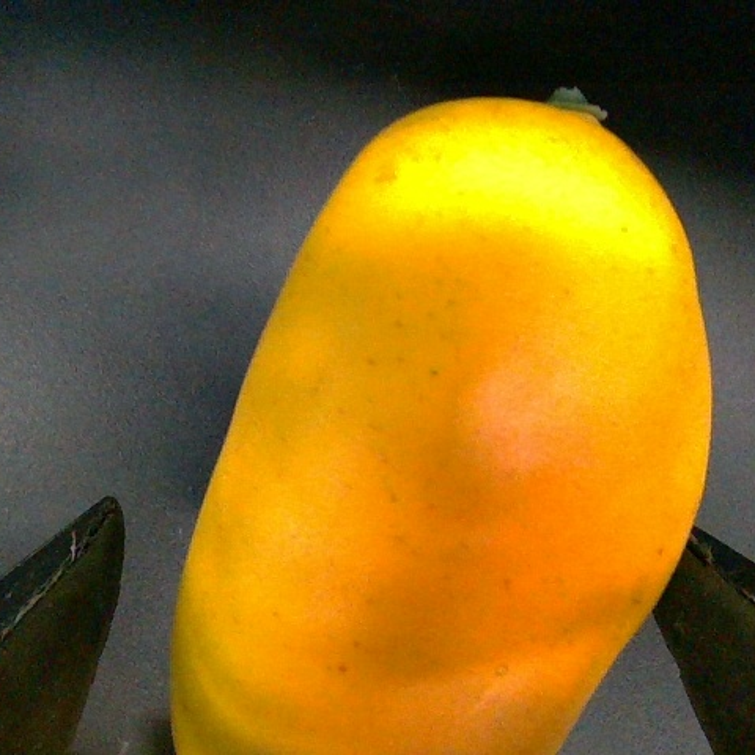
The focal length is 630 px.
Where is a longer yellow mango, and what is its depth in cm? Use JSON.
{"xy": [452, 502], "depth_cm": 6.4}
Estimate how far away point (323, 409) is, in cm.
6.8
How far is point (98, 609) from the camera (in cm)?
8.8
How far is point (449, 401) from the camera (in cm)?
6.4
